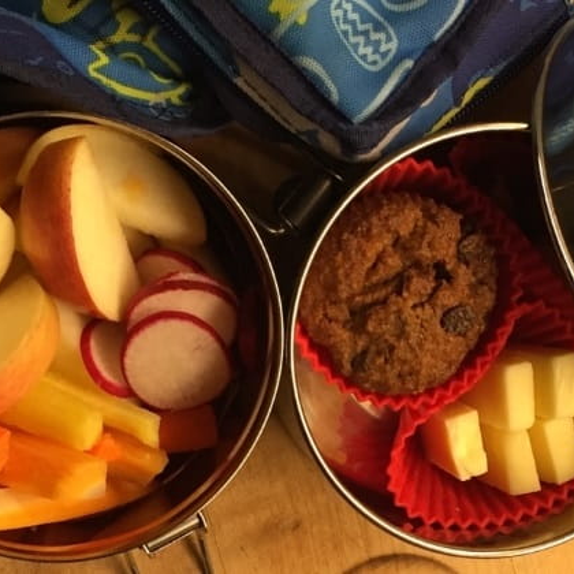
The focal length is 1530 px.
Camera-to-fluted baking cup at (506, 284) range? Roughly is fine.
49 centimetres or so.

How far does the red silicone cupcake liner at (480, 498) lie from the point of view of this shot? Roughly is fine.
The red silicone cupcake liner at (480, 498) sits about 50 centimetres away.

